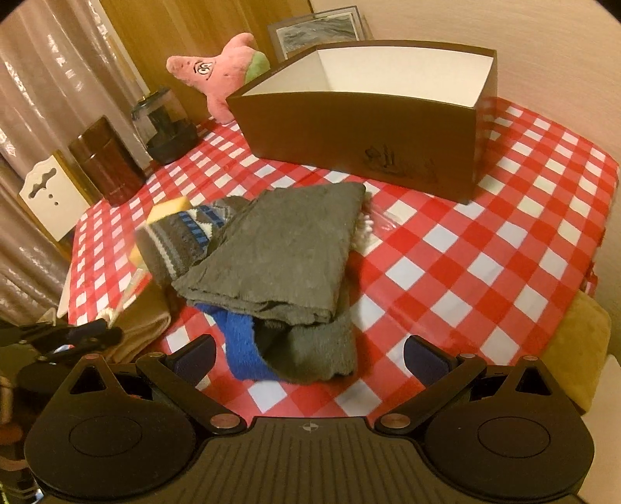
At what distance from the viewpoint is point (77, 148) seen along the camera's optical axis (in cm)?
40.7

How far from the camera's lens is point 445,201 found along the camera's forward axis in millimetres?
286

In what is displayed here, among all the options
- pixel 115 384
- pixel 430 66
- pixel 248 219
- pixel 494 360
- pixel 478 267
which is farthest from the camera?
pixel 430 66

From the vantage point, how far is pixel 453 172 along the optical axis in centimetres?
25.2

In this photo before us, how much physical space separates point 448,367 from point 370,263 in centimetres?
18.5

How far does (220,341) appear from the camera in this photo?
270 millimetres

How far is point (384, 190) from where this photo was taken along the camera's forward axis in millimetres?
320

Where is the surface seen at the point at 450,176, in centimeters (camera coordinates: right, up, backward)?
(14.2, 9.3, -25.8)

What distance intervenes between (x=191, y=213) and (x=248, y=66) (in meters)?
0.416

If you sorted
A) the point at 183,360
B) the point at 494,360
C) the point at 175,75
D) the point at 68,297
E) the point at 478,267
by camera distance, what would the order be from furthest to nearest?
the point at 68,297 → the point at 175,75 → the point at 478,267 → the point at 494,360 → the point at 183,360

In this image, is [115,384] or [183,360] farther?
[183,360]

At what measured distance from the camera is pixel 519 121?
32.9 cm

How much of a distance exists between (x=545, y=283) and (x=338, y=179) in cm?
27.0

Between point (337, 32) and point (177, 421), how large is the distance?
0.739 meters

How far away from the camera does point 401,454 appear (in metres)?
0.045

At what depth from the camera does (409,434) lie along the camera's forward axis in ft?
0.176

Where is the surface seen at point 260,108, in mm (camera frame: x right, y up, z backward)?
(-65, 211, -337)

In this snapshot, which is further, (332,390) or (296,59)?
(296,59)

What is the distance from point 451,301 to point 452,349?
0.043 m

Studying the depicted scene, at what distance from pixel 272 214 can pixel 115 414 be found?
26.2 cm

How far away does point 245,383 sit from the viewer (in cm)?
23.7

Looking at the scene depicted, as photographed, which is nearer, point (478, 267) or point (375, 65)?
point (478, 267)

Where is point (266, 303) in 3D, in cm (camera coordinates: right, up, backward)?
(-3.5, -2.8, -23.0)
